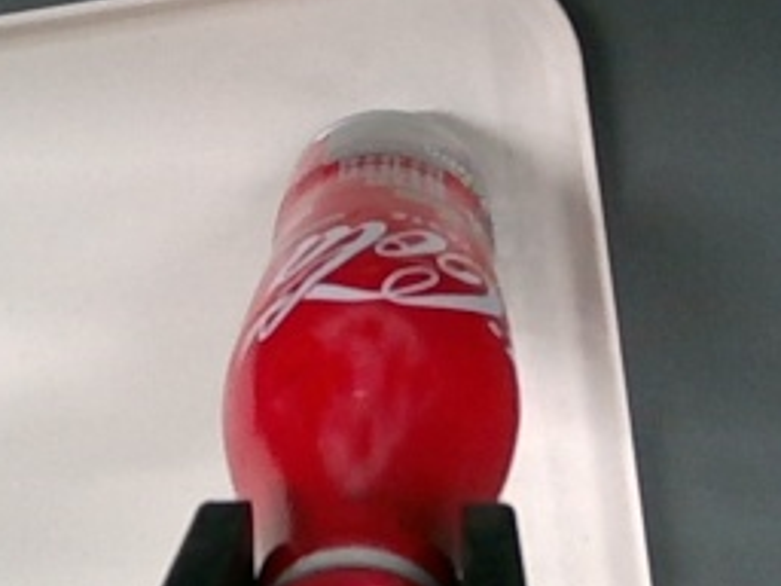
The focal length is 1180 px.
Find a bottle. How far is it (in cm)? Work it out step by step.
Pixel: (370, 392)
Edges: (236, 482), (501, 482)
Size in the image = 501 − 236 = 265 px
Real size ≈ 3.9 cm
Depth = focal length × real size ÷ size in the image = 1180 × 3.9 ÷ 265 = 17.4 cm
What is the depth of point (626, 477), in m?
0.315
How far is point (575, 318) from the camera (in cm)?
31.1
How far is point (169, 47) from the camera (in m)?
0.311
